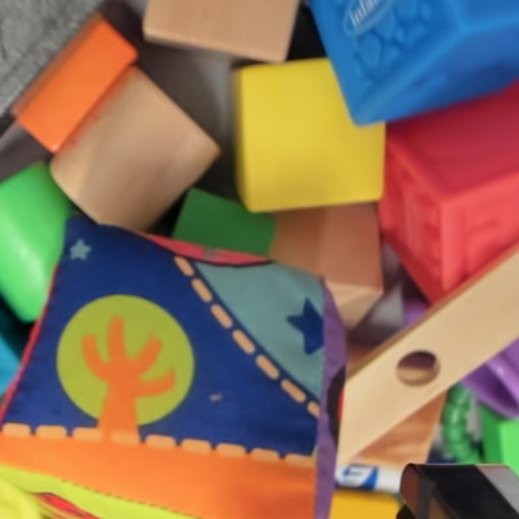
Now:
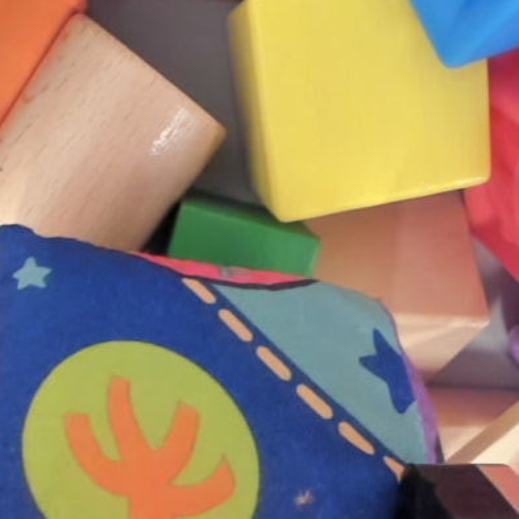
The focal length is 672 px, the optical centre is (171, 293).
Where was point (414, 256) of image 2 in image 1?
[339, 245]
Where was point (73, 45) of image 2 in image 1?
[129, 87]
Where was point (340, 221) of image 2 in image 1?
[292, 218]
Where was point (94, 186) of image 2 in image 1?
[132, 177]
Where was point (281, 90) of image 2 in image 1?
[257, 129]
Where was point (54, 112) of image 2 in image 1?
[112, 127]
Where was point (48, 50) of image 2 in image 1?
[110, 86]
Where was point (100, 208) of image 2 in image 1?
[135, 192]
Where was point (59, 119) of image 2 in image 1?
[115, 132]
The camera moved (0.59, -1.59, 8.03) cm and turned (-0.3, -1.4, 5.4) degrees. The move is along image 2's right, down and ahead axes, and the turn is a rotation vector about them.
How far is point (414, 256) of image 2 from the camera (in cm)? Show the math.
In image 1: (339, 245)
Lens distortion: small
Corrected for the turn = (339, 245) rotated by (0.3, 1.4, -5.4) degrees = (351, 225)
Parallax in x = 351 - 414 = -63 px
Pixels from centre = 351 - 171 = 180 px
Depth = (focal length · move right - pixels from centre · move ahead) / parallax = (672 · 0.59 - 180 · 8.03) / (-63) = (396.48 - 1445.4) / (-63) = -1048.92 / (-63) = 16.6 cm
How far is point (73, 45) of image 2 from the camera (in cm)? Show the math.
In image 1: (129, 87)
Lens distortion: small
Corrected for the turn = (129, 87) rotated by (0.3, 1.4, -5.4) degrees = (126, 88)
Parallax in x = 126 - 73 = 53 px
Pixels from centre = 126 - 171 = -45 px
Depth = (focal length · move right - pixels from centre · move ahead) / parallax = (672 · 0.59 - (-45) · 8.03) / 53 = (396.48 - (-361.35)) / 53 = 757.83 / 53 = 14.3 cm
